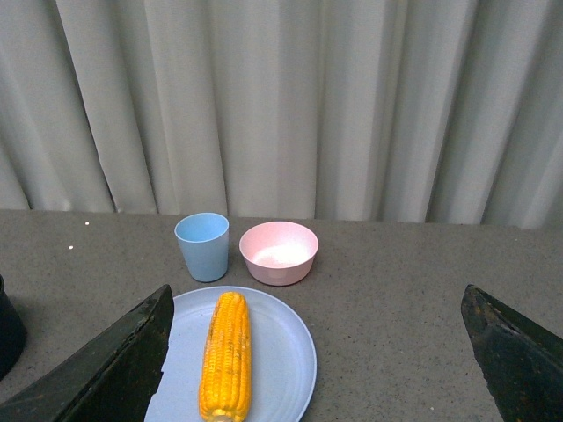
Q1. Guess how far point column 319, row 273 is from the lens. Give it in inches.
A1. That's 21.3 in.

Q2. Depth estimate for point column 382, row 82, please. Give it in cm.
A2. Its depth is about 55.9 cm.

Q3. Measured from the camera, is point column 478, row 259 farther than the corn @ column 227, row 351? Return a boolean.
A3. True

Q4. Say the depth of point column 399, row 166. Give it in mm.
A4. Close to 653 mm.

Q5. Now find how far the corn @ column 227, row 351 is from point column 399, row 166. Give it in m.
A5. Just about 0.464 m.

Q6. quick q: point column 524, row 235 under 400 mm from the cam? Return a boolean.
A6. False

